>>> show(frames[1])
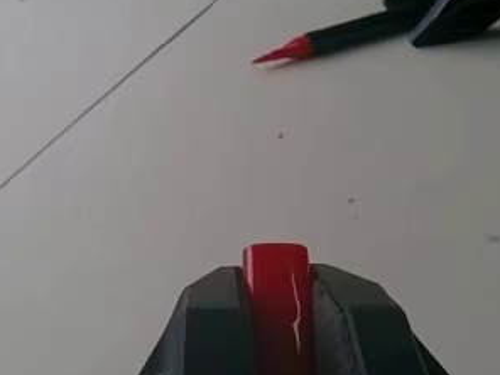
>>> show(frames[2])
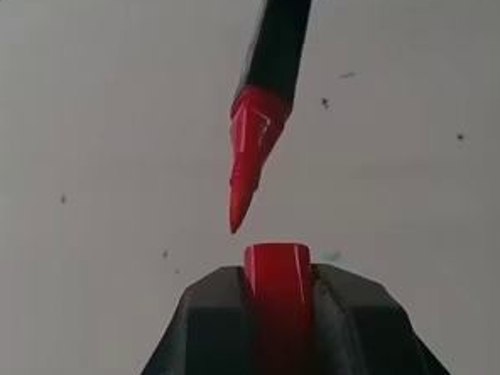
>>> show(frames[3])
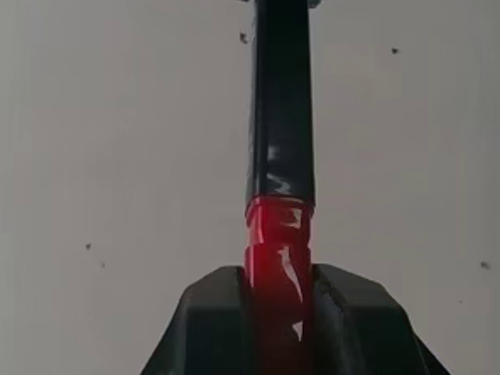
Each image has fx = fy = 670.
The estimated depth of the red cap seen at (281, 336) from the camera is 3.4 in.
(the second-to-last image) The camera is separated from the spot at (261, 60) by 5.2 in.
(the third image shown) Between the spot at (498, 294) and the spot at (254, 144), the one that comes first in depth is the spot at (254, 144).
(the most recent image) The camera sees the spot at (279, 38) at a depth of 4.4 in.
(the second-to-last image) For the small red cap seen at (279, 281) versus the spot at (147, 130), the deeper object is the spot at (147, 130).
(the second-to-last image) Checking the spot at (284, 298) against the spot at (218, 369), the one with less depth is the spot at (218, 369).
